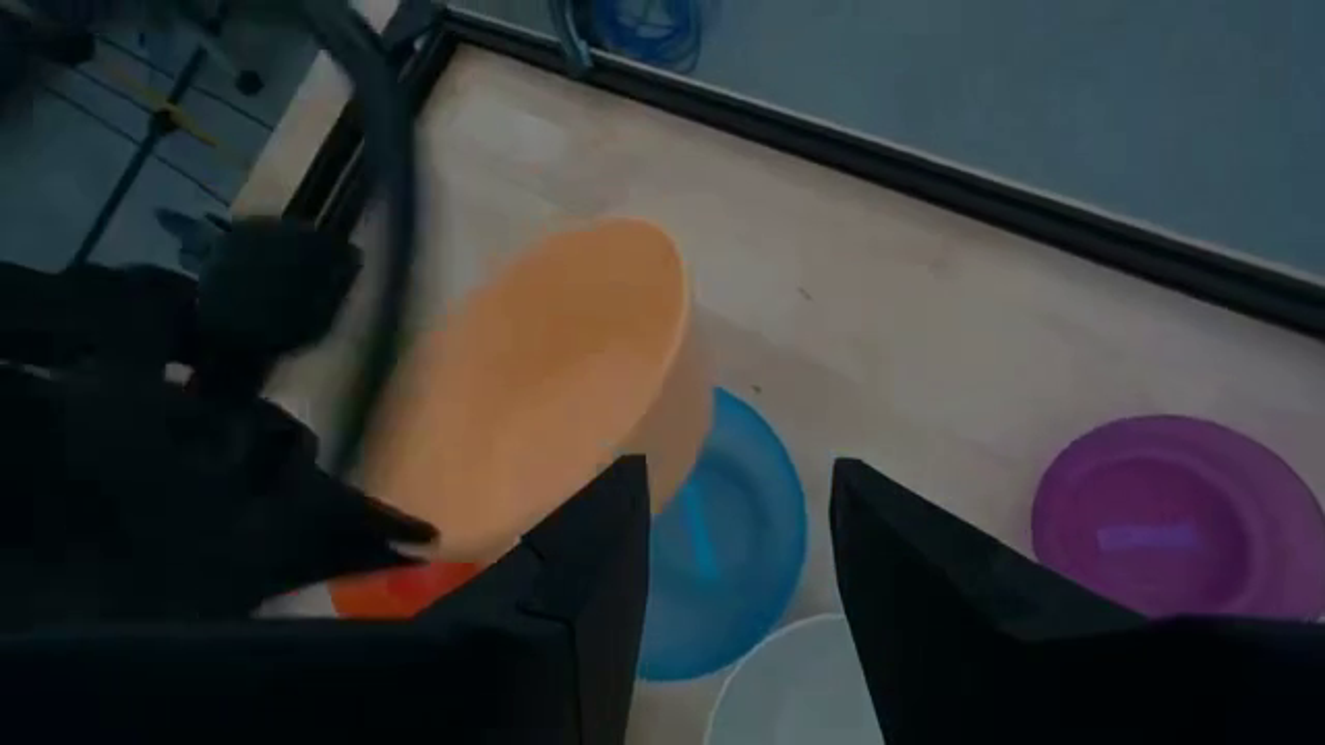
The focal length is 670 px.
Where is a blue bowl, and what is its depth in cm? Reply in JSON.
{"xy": [729, 528], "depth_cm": 43.6}
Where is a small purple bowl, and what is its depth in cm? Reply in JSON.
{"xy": [1174, 520], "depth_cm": 35.7}
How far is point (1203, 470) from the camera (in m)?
0.351
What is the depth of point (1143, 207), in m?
1.088
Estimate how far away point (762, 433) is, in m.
0.420
